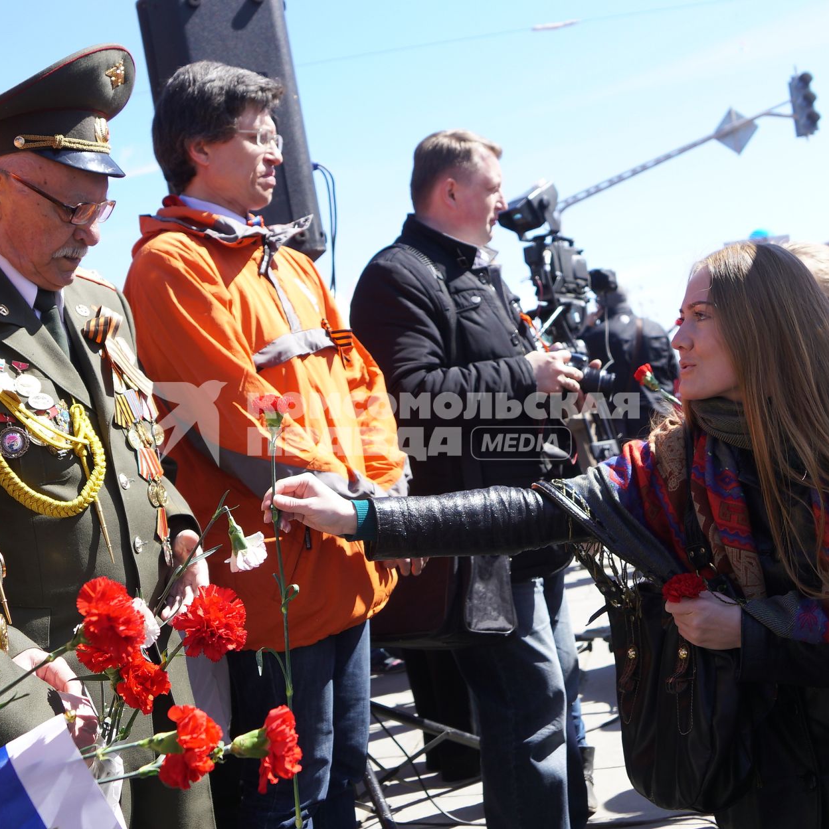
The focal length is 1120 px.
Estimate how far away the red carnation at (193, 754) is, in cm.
131.7
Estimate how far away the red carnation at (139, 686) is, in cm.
147.3
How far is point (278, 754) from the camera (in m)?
1.31
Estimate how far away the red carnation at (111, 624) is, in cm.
136.4
